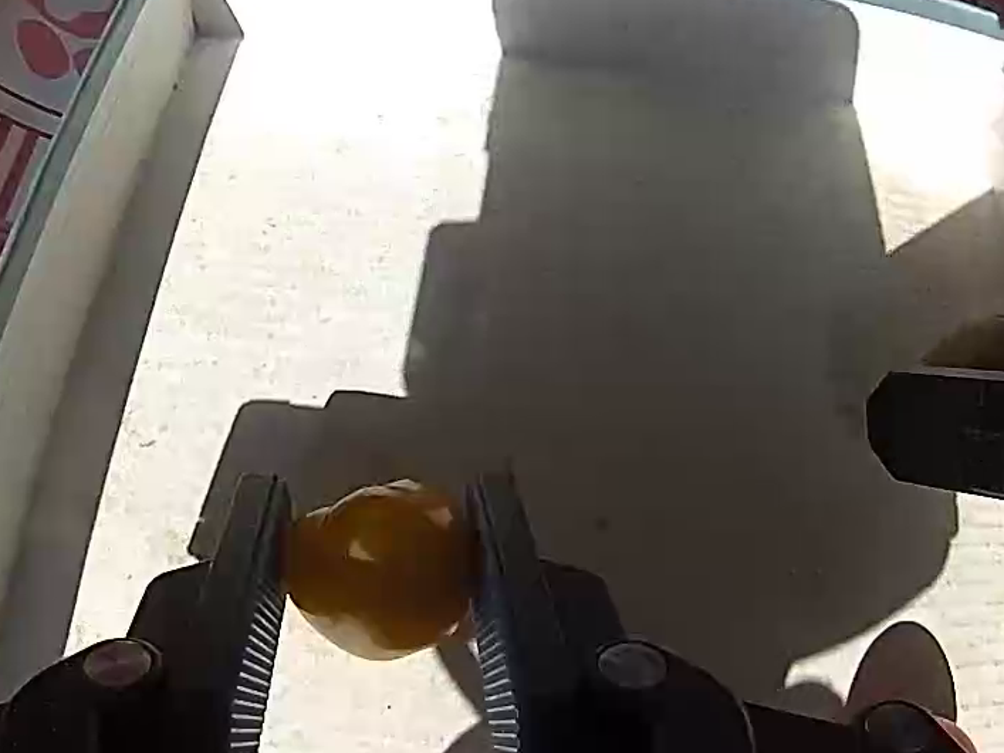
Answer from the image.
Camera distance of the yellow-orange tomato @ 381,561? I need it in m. Approximately 0.104 m.
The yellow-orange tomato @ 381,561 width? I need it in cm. roughly 2.4 cm
